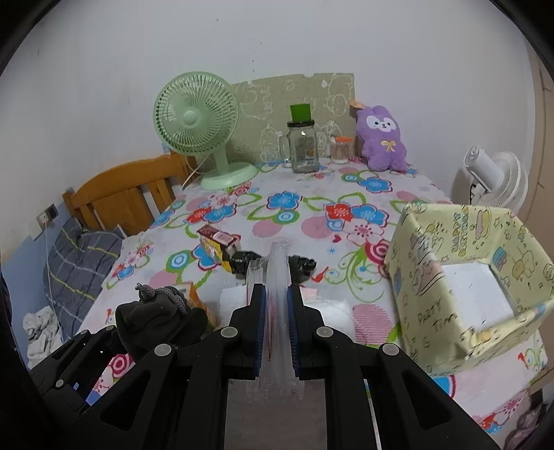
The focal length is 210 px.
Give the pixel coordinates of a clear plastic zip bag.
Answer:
(277, 277)

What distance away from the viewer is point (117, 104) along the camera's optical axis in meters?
0.54

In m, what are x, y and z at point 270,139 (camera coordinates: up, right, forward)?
(0.315, -0.014, 0.638)

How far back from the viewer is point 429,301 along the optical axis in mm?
122

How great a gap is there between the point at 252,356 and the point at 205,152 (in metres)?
0.52

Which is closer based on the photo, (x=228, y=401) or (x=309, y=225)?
(x=228, y=401)

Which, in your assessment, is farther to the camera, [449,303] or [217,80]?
[217,80]

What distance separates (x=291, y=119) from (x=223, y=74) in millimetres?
266

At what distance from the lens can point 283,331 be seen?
0.10 meters

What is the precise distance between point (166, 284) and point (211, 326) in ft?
0.44

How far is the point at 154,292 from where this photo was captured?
0.12m

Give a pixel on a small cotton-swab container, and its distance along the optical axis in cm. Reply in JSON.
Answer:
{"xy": [341, 151], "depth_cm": 55.8}

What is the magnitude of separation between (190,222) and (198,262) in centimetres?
14.5

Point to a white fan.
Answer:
[495,180]

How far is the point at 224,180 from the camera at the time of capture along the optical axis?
0.55m

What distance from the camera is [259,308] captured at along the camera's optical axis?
0.09 meters

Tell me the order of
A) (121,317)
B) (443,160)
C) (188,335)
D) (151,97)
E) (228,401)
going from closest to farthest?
1. (121,317)
2. (188,335)
3. (228,401)
4. (151,97)
5. (443,160)

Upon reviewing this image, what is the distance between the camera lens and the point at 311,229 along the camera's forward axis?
1.135 ft

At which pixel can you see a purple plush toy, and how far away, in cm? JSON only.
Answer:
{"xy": [381, 138], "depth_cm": 48.0}

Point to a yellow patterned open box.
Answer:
(467, 287)

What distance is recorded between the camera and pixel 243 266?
0.24 m

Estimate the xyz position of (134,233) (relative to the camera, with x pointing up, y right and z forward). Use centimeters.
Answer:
(2.1, -68.6, 88.0)

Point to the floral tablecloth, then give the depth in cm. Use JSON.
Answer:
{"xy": [312, 208], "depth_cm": 39.6}
